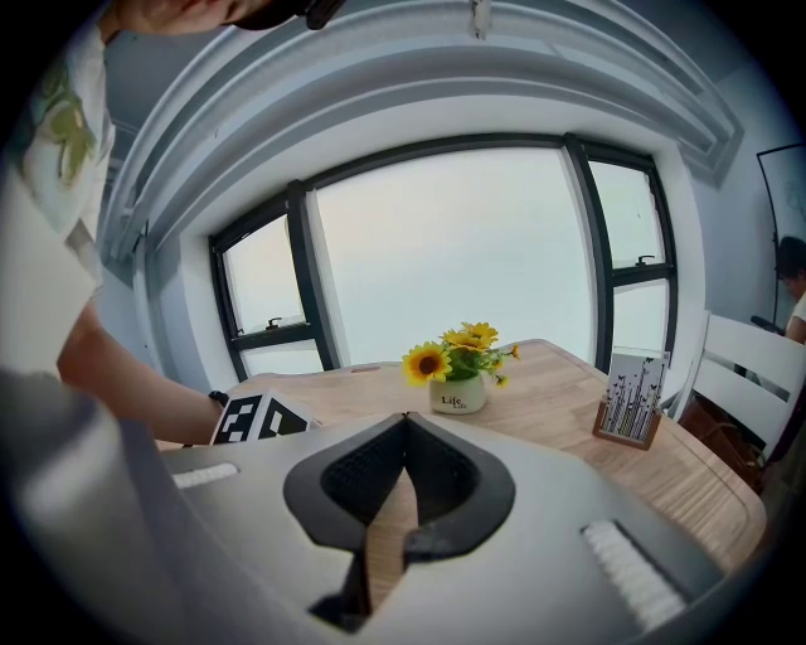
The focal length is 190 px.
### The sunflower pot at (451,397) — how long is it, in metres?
roughly 0.120 metres

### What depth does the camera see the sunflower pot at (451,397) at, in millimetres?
roughly 365 millimetres

